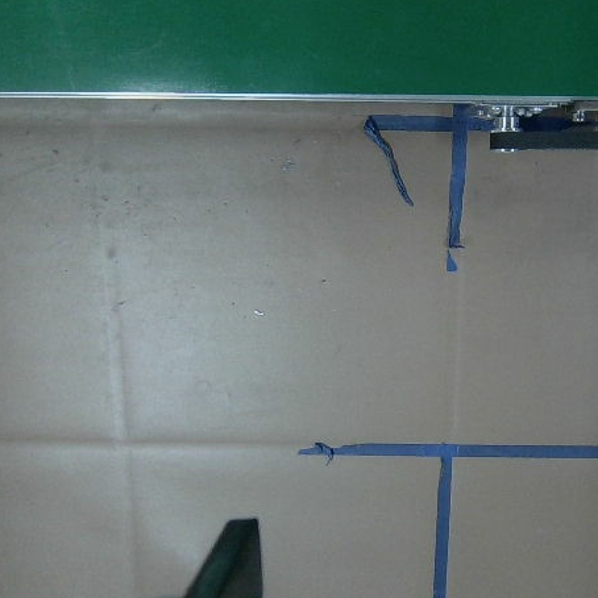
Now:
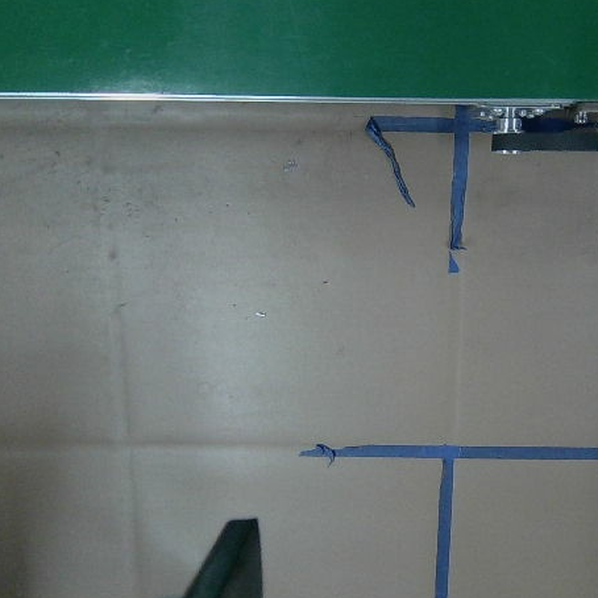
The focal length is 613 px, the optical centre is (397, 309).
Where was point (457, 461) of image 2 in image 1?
[456, 460]
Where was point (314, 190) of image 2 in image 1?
[312, 188]
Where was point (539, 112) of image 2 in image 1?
[537, 111]
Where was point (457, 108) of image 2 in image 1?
[455, 107]
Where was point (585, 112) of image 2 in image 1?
[583, 111]
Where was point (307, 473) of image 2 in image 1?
[306, 471]
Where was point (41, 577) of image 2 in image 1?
[40, 576]
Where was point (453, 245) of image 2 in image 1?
[452, 244]
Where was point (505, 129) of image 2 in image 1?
[502, 128]
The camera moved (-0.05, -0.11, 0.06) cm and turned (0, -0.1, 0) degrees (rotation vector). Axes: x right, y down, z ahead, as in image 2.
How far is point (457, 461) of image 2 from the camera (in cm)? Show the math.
In image 1: (456, 460)
Lens distortion: small
With the camera's turn undone = (456, 460) rotated by (0, 0.1, 0) degrees = (457, 460)
Shift in y = 460 - 461 = -1 px, too small to triangulate
Depth by eye ≈ 47.2 cm
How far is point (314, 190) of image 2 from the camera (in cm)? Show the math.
In image 1: (312, 188)
Lens distortion: small
With the camera's turn undone = (312, 188) rotated by (0, 0.1, 0) degrees = (313, 188)
Shift in y = 188 - 190 = -2 px, too small to triangulate
Depth by eye ≈ 42.7 cm
